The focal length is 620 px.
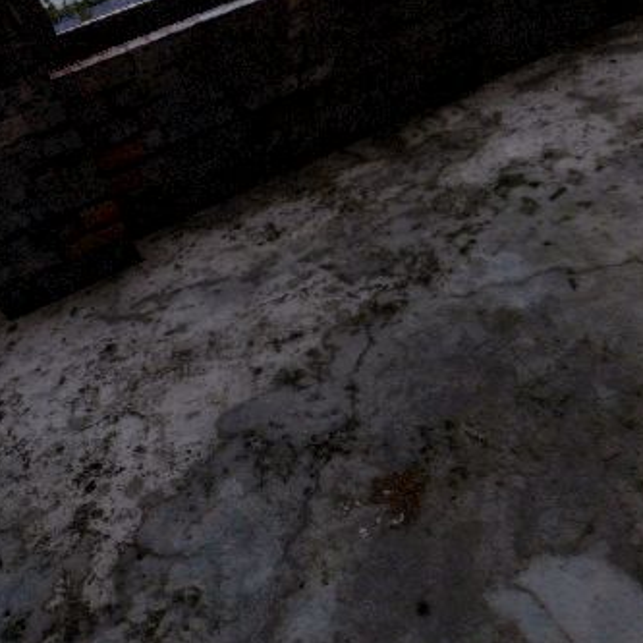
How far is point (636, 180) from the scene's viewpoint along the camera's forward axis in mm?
2424

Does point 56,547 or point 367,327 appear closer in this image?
point 56,547

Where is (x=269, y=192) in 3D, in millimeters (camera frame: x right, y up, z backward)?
(-241, 567, -2985)

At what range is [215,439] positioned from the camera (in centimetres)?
185

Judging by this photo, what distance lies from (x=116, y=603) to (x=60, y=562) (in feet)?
0.79

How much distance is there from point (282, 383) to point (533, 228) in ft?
3.61

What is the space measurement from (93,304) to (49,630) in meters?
1.41

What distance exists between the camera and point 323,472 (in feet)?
5.48

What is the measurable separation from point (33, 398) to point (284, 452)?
102cm

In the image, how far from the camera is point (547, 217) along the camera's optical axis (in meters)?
2.37

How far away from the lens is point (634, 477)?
4.79ft

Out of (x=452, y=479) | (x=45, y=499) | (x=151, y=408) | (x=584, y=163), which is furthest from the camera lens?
(x=584, y=163)

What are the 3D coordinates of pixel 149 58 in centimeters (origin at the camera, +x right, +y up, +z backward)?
(-67, 99, -260)

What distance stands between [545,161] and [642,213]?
535 millimetres

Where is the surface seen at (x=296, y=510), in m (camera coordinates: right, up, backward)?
(-0.07, -0.51, -1.59)

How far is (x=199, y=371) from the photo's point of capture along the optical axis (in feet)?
6.93

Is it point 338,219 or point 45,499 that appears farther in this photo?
point 338,219

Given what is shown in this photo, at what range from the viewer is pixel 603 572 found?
1.29 meters

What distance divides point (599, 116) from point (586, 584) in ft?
7.30

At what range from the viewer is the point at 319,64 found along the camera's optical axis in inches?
115

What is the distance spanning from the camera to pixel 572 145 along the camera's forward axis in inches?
107

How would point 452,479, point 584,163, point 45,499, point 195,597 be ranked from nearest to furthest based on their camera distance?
point 195,597, point 452,479, point 45,499, point 584,163

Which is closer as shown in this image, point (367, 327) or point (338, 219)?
point (367, 327)
